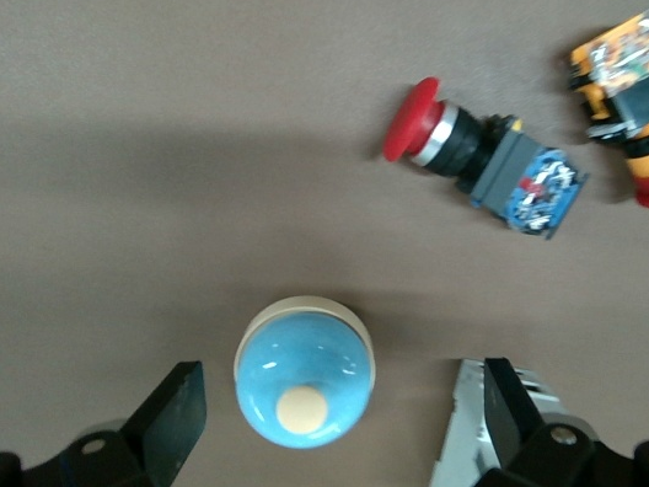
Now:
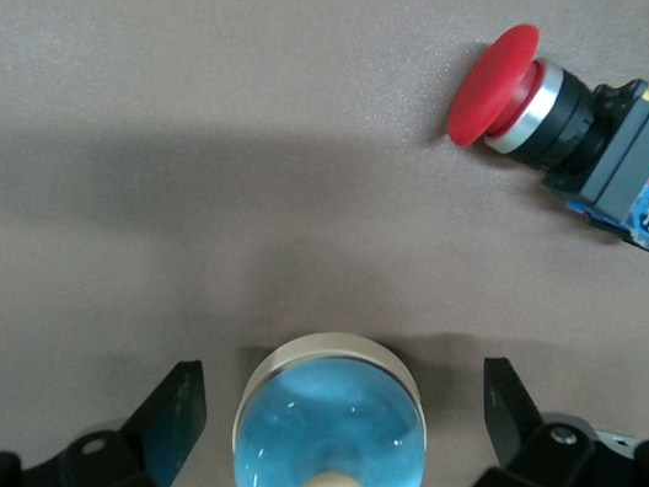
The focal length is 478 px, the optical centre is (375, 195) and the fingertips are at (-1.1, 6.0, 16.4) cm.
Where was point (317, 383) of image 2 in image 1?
[295, 331]
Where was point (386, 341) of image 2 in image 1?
[346, 300]
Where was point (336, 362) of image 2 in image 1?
[308, 316]
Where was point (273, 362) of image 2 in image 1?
[264, 315]
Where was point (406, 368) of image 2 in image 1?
[360, 320]
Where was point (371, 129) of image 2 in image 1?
[331, 147]
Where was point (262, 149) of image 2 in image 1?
[252, 160]
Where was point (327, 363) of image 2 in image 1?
[302, 317]
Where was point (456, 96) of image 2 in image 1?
[390, 124]
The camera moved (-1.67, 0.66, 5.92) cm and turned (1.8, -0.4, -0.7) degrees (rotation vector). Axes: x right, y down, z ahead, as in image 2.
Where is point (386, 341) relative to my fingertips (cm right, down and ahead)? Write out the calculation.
In image 1: (346, 300)
Lens distortion: small
Corrected for the turn = (346, 300) rotated by (-1.8, 0.4, 0.7) degrees = (348, 315)
Parallax in x = 348 - 386 = -38 px
Pixels from centre = 348 - 375 = -27 px
Depth = (focal length * move right - pixels from centre * move ahead) / parallax = (478 * (-1.67) - (-27) * 5.92) / (-38) = (-798.26 - (-159.84)) / (-38) = -638.42 / (-38) = 16.8 cm
Right of the camera = (x - centre x) * depth / focal length = (386 - 375) * 16.8 / 478 = 0.4 cm
Down from the camera = (y - centre y) * depth / focal length = (341 - 195) * 16.8 / 478 = 5.1 cm
Offset = (right, down, depth) - fingertips = (0.4, 5.1, 16.8) - (-1.1, 6.0, 16.4) = (1.5, -0.9, 0.4) cm
Is that point where the fingertips would close? yes
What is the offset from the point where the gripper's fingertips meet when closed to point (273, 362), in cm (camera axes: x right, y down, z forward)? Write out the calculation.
In image 1: (264, 315)
Lens distortion: small
Corrected for the turn = (264, 315) rotated by (-1.8, 0.4, 0.7) degrees = (265, 330)
Parallax in y = 330 - 362 = -32 px
Pixels from centre = 330 - 195 = 135 px
Depth = (focal length * move down - pixels from centre * move ahead) / parallax = (478 * 0.66 - 135 * 5.92) / (-32) = (315.48 - 799.2) / (-32) = -483.72 / (-32) = 15.1 cm
Right of the camera = (x - centre x) * depth / focal length = (273 - 375) * 15.1 / 478 = -3.2 cm
Down from the camera = (y - centre y) * depth / focal length = (362 - 195) * 15.1 / 478 = 5.3 cm
Offset = (right, down, depth) - fingertips = (-3.2, 5.3, 15.1) - (-1.1, 6.0, 16.4) = (-2.1, -0.7, -1.3) cm
Is that point where the fingertips would close? maybe
